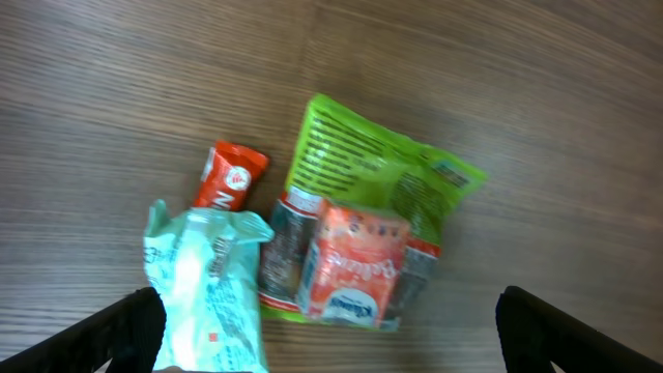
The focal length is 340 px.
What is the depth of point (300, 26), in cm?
21.2
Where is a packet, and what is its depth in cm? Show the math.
Position in the image: (201, 244)
Endpoints: (150, 284), (256, 289)
Size in pixels = √((256 − 150)² + (289 − 284)²) = 106 px
True size ≈ 6.1 cm
Distance from the camera = focal length × true size / size in pixels = 340 × 6.1 / 106 = 19.6 cm
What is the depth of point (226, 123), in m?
0.214
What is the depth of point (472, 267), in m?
0.304
